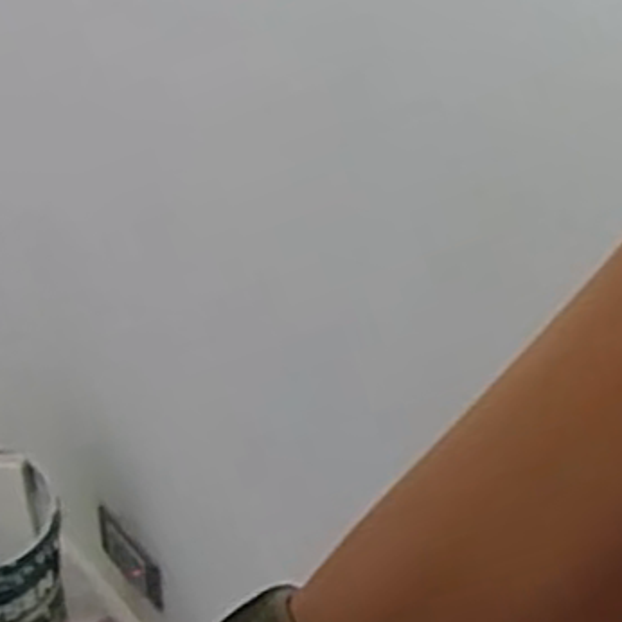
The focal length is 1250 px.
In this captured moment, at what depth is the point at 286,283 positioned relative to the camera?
151.6 centimetres

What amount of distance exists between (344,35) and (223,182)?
22.7 centimetres

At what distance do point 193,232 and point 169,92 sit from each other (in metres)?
0.168

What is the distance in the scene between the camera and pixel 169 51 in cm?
146.4

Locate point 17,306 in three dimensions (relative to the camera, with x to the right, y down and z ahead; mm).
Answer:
(-372, -5, 1583)

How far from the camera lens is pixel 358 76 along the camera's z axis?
4.697ft

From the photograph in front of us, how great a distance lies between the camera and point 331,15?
1.410 meters

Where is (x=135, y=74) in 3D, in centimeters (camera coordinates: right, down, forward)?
(-20.4, -27.4, 147.8)

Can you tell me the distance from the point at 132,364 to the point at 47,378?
0.377ft

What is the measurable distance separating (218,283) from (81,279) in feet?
0.572

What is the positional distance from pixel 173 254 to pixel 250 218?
0.107 m

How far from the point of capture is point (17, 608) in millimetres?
1088

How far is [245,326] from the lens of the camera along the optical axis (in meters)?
1.535

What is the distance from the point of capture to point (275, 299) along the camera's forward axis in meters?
1.522

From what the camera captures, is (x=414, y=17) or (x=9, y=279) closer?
(x=414, y=17)

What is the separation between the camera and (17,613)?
1.089 meters

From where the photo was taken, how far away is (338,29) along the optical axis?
1.418m

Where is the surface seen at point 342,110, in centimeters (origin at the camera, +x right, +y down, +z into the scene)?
(3.6, -22.8, 144.7)

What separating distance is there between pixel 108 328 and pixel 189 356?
0.110 meters

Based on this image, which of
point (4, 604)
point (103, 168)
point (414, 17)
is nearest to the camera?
point (4, 604)

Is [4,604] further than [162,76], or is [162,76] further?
[162,76]

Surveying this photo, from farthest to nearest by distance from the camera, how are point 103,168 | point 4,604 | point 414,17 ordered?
point 103,168 > point 414,17 > point 4,604

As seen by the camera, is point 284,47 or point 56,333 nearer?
point 284,47
